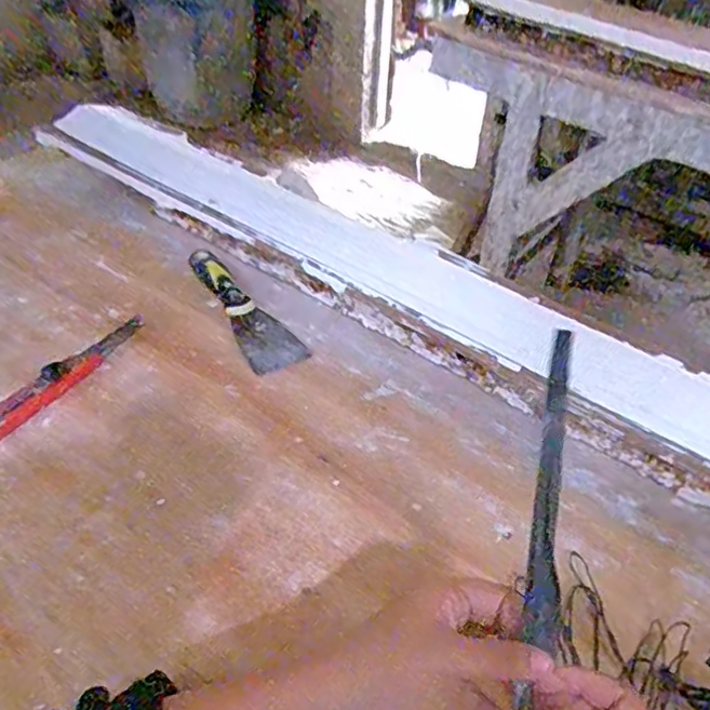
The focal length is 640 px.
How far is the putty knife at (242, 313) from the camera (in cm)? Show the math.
Opposite edges: (190, 255), (299, 363)
Real size across the line of sight ≈ 15.2 cm
Size in pixels = √((299 − 190)² + (363 − 255)²) = 153 px
Distance = focal length × real size ÷ size in pixels = 640 × 15.2 ÷ 153 = 63.6 cm
